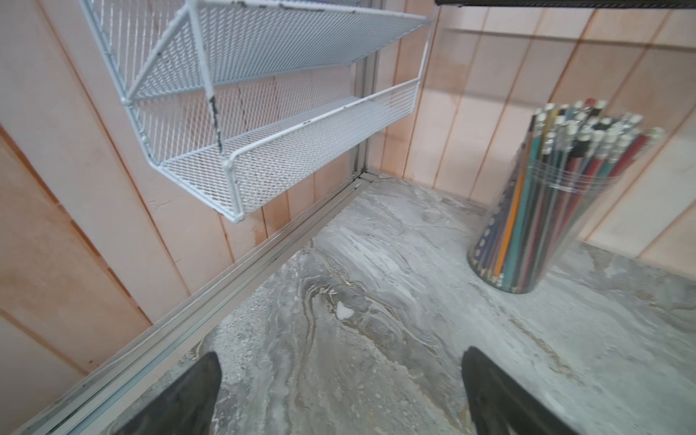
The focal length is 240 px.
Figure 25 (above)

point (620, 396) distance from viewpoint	21.9 centimeters
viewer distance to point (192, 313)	29.7 centimeters
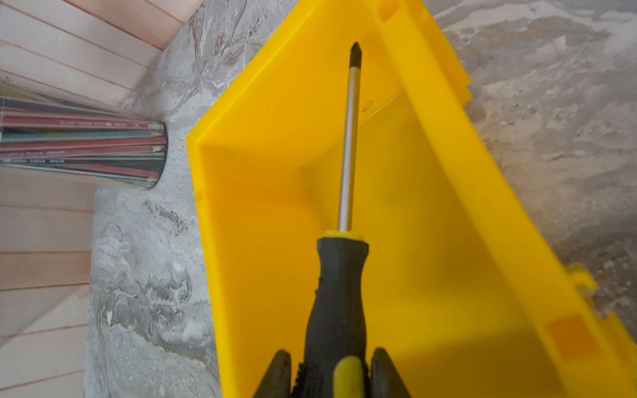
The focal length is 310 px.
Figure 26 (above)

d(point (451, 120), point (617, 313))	9.7 centimeters
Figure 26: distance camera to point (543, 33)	12.6 centimeters
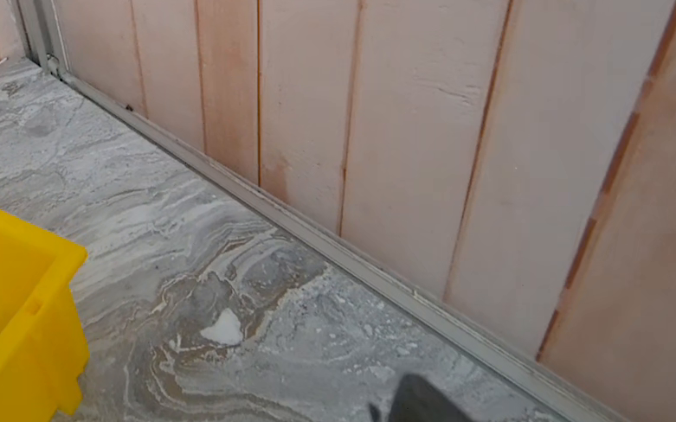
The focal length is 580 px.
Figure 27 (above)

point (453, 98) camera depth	33.6 centimeters
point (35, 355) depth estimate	24.4 centimeters
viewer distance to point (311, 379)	32.2 centimeters
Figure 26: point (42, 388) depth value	51.5 centimeters
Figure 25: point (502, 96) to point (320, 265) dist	37.3 centimeters
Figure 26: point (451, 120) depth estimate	7.3 centimeters
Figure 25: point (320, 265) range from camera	31.9 centimeters
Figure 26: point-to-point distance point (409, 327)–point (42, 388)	64.8 centimeters
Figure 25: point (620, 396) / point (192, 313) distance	44.3 centimeters
